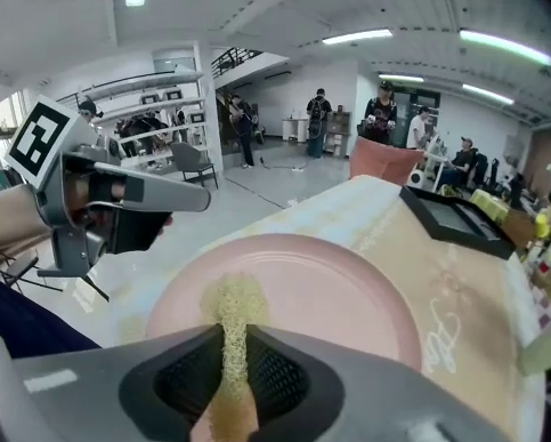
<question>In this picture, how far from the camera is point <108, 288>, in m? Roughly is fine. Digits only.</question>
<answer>0.9</answer>
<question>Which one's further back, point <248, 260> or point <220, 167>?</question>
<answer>point <220, 167></answer>
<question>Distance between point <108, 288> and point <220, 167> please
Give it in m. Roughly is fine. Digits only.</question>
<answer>3.0</answer>
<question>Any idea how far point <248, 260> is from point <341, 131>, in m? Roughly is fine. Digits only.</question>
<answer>5.5</answer>
